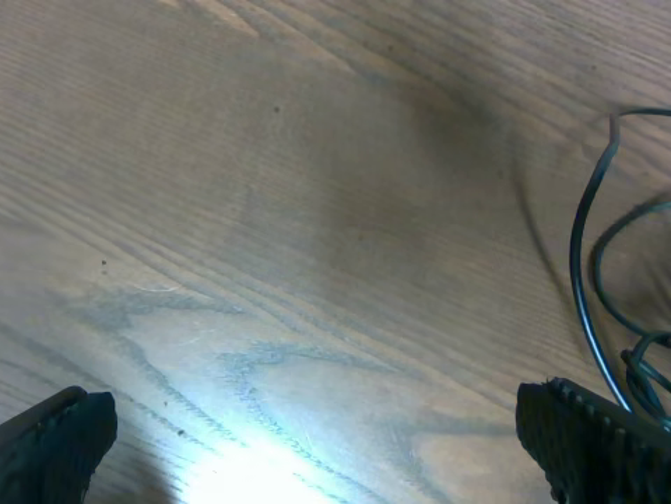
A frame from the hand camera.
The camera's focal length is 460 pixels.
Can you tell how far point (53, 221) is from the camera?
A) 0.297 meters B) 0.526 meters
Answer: A
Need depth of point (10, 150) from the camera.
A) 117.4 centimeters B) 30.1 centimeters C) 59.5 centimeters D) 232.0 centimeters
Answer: B
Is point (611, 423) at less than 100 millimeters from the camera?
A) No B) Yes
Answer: B
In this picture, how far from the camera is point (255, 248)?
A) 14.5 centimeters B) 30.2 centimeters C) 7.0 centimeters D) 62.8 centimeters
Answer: B
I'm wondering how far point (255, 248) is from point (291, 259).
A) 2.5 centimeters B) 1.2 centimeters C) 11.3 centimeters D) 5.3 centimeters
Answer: A
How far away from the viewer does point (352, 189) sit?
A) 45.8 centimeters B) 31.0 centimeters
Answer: B
